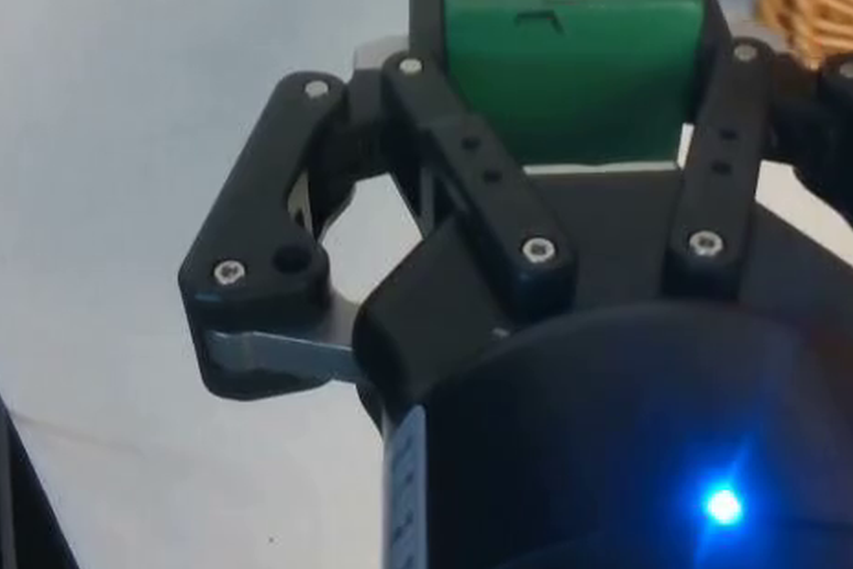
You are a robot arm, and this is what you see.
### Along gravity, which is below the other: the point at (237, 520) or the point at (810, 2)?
the point at (237, 520)

